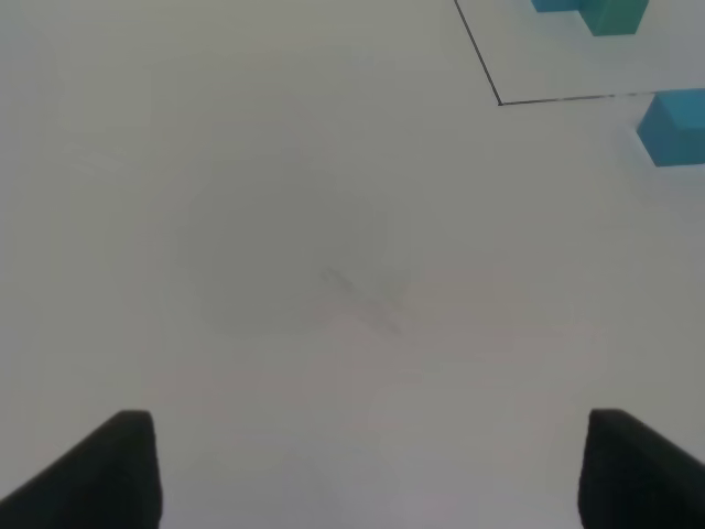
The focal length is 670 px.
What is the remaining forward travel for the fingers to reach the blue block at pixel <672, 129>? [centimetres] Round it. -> About 39 centimetres
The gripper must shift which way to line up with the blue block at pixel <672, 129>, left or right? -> Right
